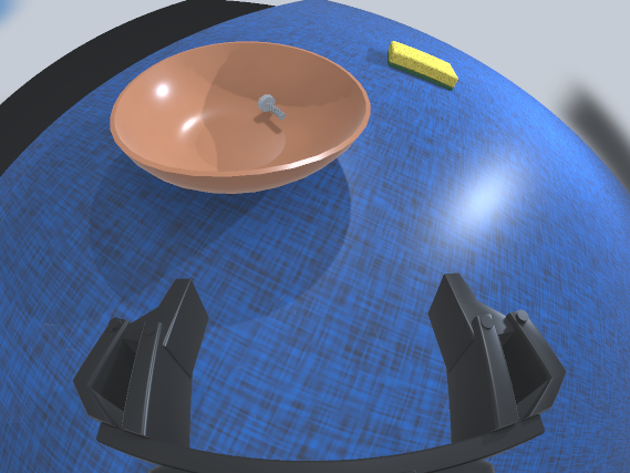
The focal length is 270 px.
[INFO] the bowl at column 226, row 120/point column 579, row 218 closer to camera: the bowl at column 226, row 120
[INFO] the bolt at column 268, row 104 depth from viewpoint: 20 cm
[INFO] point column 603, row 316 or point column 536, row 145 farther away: point column 536, row 145
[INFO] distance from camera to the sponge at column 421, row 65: 31 cm
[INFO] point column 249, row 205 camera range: 16 cm
